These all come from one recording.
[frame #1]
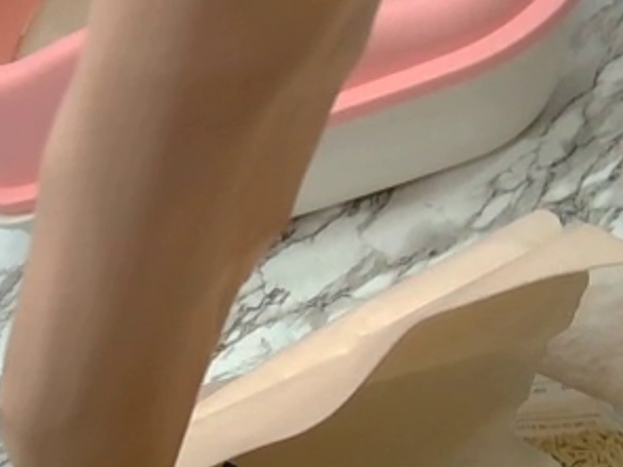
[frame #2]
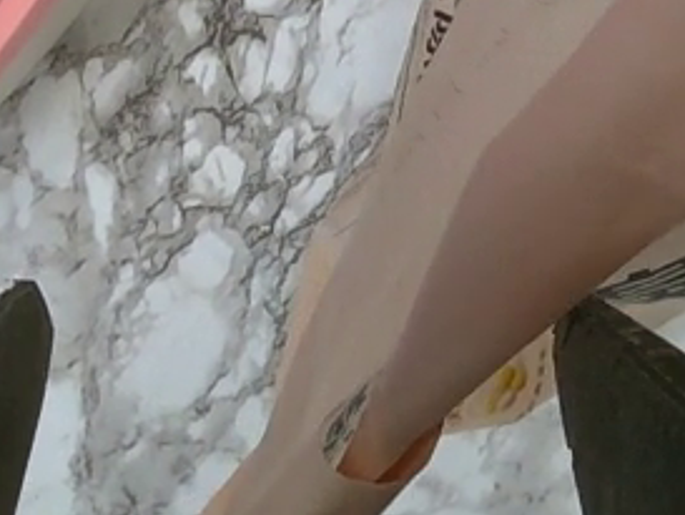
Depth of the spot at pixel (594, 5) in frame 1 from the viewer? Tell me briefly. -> Around 47.9 cm.
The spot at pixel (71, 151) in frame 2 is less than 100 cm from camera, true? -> yep
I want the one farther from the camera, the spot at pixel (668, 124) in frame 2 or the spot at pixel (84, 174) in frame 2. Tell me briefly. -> The spot at pixel (84, 174) in frame 2, by depth.
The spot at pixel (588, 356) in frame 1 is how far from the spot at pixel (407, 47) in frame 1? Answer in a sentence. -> I get 20.8 cm.
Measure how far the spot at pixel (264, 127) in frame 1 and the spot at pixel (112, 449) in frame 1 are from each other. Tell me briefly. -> Around 3.0 cm.
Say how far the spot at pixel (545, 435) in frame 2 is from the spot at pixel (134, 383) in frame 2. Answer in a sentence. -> I'd say 20.8 cm.
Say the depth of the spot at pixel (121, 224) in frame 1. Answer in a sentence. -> The camera is 5.9 cm from the spot at pixel (121, 224) in frame 1.
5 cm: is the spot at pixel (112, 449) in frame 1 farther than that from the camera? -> yep
